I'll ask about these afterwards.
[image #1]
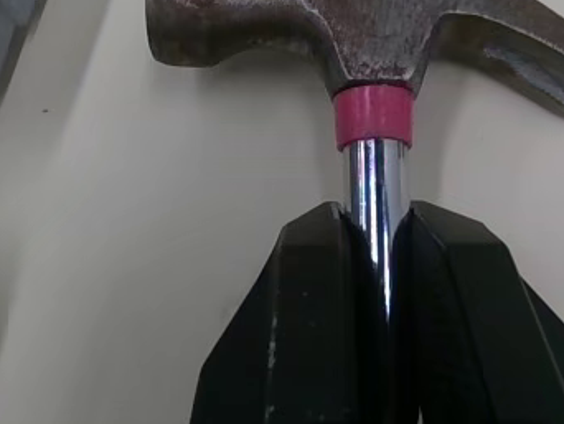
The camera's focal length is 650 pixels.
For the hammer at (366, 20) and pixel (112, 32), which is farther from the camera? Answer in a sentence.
Ranking the hammer at (366, 20) and pixel (112, 32) by depth, the farther comes out as pixel (112, 32).
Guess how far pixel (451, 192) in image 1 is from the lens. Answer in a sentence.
Pixel (451, 192) in image 1 appears at a camera distance of 0.105 m.
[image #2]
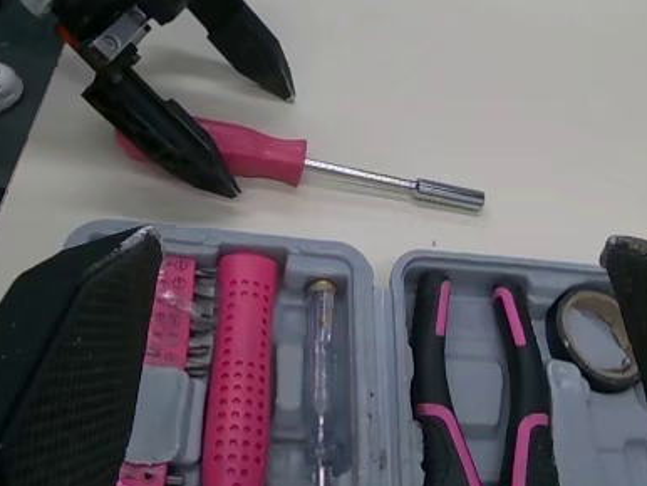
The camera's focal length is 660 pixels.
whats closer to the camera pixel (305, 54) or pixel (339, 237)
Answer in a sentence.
For pixel (305, 54) versus pixel (339, 237), closer to the camera is pixel (339, 237).
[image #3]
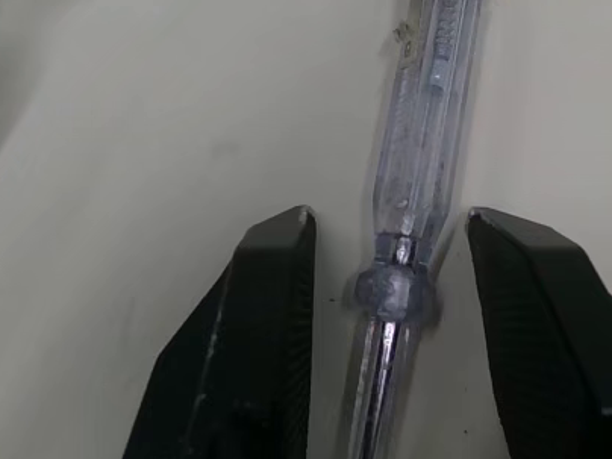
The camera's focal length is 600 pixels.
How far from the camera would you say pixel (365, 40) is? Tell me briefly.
The distance from the camera to pixel (365, 40) is 0.105 m.
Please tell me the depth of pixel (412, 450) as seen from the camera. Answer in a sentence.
Seen from the camera, pixel (412, 450) lies at a depth of 0.094 m.
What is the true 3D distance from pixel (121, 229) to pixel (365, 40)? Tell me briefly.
distance from pixel (121, 229) to pixel (365, 40) is roughly 0.054 m
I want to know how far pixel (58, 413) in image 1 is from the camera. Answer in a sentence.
The camera is separated from pixel (58, 413) in image 1 by 0.104 m.
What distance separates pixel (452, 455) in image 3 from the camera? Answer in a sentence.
The distance from the camera to pixel (452, 455) in image 3 is 0.093 m.
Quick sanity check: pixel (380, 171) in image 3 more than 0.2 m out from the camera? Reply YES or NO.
NO
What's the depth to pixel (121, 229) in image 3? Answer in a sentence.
Relative to the camera, pixel (121, 229) in image 3 sits at a depth of 0.101 m.
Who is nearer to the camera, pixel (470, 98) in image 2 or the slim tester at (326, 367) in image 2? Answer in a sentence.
Of pixel (470, 98) in image 2 and the slim tester at (326, 367) in image 2, the lower depth value goes to the slim tester at (326, 367) in image 2.
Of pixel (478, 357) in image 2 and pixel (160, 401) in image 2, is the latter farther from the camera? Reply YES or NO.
NO
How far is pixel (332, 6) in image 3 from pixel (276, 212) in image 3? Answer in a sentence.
Going straight from pixel (332, 6) in image 3 to pixel (276, 212) in image 3 covers 0.040 m.
